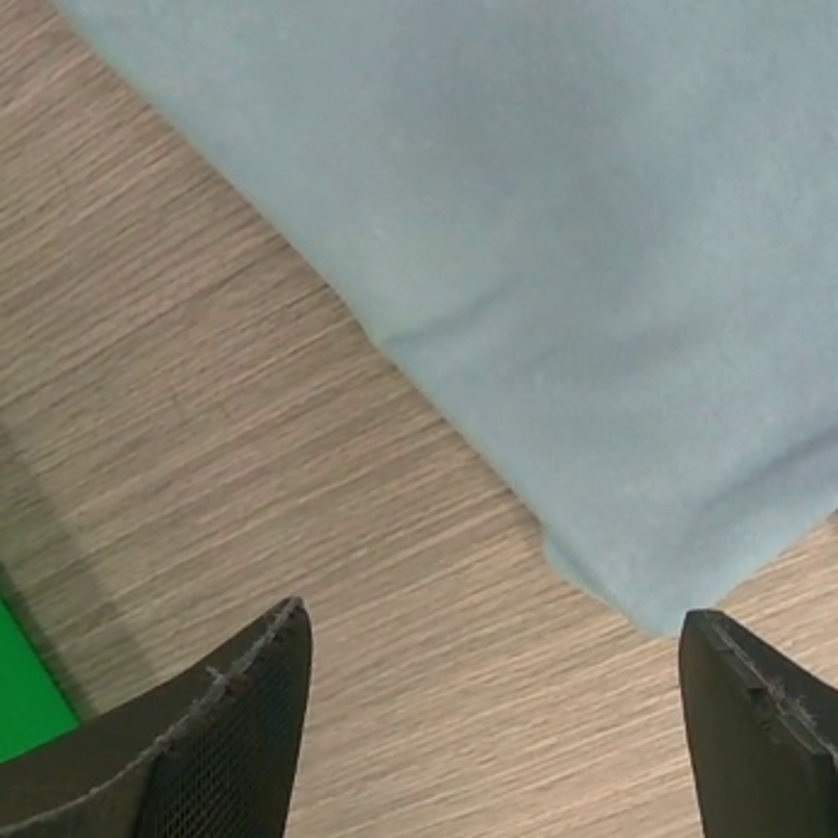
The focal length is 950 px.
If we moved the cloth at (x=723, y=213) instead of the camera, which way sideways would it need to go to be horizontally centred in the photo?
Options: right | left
left
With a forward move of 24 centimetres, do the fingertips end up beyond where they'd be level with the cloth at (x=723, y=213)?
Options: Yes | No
Yes
